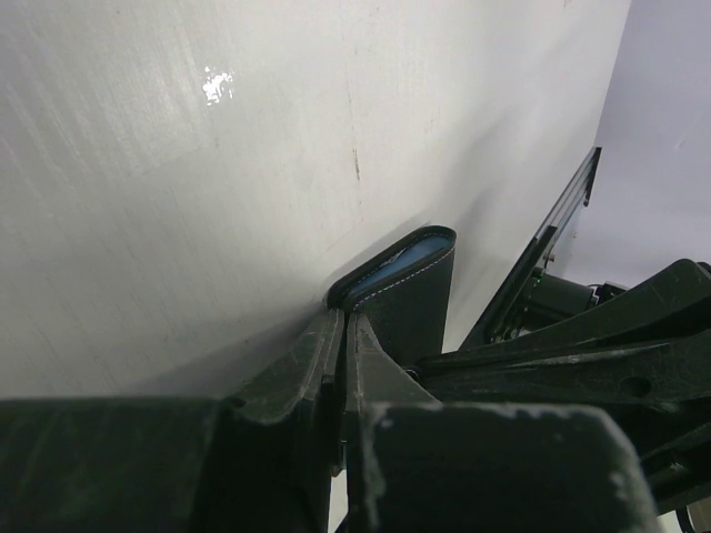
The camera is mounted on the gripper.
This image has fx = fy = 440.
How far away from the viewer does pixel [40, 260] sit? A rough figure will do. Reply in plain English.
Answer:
About 7 centimeters from the camera.
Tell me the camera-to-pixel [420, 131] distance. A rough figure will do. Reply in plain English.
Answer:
Its depth is about 17 centimeters.
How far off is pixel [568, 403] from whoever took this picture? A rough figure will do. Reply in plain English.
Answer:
Its depth is about 16 centimeters.
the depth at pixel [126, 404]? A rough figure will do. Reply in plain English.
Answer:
About 3 centimeters from the camera.
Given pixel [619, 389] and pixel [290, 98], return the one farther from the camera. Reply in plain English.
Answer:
Looks like pixel [619, 389].
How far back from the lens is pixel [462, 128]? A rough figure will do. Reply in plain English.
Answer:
Pixel [462, 128] sits about 20 centimeters away.
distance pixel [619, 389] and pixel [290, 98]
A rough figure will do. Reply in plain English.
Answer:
Best guess: 15 centimeters.
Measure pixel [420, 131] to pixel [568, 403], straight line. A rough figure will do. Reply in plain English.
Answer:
That's roughly 11 centimeters.
